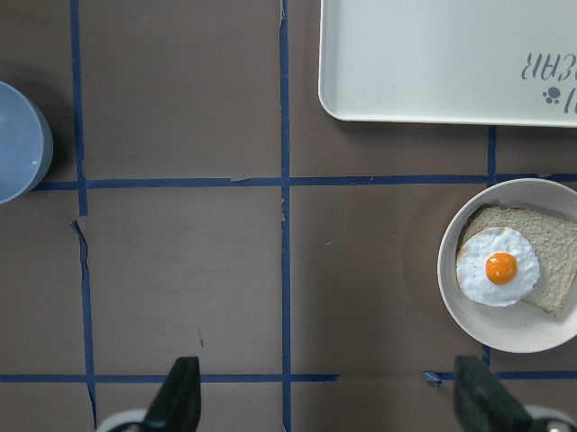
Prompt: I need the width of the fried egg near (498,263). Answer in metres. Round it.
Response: 0.09 m or so.

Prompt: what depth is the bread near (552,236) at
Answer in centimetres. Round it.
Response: 48 cm from the camera.

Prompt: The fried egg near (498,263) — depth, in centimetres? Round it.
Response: Its depth is about 47 cm.

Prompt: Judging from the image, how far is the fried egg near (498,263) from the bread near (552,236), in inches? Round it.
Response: Around 3 in, point to point.

